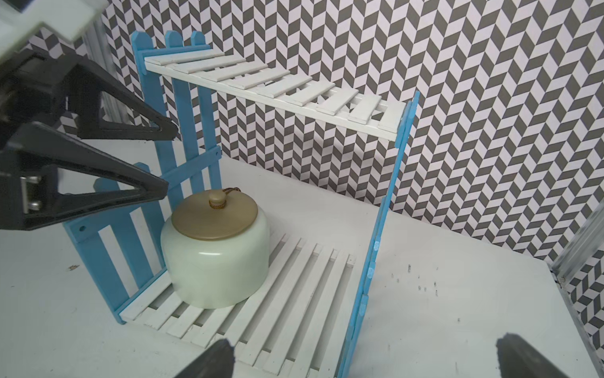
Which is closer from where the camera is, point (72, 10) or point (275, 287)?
point (72, 10)

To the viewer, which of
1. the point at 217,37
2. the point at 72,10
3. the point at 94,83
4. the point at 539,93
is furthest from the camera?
the point at 217,37

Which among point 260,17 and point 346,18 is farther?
point 260,17

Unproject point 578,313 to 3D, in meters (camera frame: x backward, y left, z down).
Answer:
(-0.447, -0.554, 0.234)

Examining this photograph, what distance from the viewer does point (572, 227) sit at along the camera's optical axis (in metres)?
0.468

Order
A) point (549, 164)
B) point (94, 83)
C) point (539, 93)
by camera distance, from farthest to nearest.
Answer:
point (549, 164) > point (539, 93) > point (94, 83)

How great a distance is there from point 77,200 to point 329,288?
12.86 inches

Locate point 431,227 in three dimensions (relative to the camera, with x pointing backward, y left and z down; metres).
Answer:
(-0.589, -0.309, 0.085)

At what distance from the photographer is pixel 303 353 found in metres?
0.345

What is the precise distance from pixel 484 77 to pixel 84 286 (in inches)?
27.32

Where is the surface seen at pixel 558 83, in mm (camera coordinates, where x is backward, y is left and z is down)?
(-388, -436, -168)

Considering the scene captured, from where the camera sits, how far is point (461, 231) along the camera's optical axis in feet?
1.888

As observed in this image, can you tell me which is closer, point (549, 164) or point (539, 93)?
point (539, 93)

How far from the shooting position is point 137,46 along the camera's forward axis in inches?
12.13

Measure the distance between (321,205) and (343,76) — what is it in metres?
0.267

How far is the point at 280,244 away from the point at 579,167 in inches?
22.86

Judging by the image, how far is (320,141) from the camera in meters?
0.617

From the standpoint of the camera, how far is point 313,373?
0.329m

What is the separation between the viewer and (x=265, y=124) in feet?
2.150

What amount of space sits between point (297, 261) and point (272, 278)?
0.053m

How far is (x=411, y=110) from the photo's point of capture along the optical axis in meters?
0.250

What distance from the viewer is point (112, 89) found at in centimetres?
26.8

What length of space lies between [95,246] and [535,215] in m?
0.734
